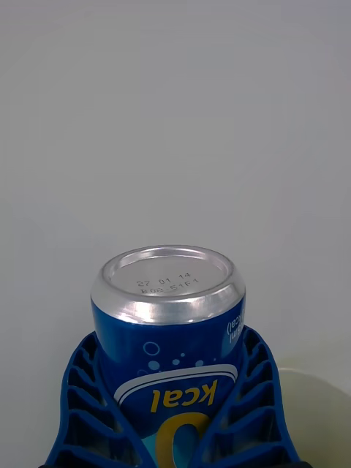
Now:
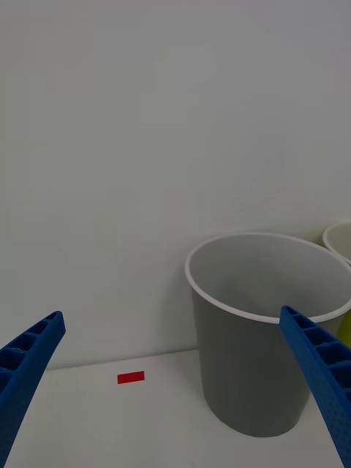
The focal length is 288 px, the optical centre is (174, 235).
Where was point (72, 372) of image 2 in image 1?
out of view
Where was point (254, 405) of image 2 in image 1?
out of view
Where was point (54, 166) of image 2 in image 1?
out of view
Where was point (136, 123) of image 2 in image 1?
out of view
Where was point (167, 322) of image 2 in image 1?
out of view
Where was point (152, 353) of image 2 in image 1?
out of view
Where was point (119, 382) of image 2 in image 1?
out of view
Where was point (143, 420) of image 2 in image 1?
out of view
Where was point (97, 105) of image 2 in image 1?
out of view
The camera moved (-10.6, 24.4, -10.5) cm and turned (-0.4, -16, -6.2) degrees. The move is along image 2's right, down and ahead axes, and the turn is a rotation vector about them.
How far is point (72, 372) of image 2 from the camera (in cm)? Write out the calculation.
Match in image 1: out of view, so can't triangulate
Estimated depth ≈ 50.1 cm
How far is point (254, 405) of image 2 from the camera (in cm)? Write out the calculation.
Match in image 1: out of view, so can't triangulate
Estimated depth ≈ 35.9 cm
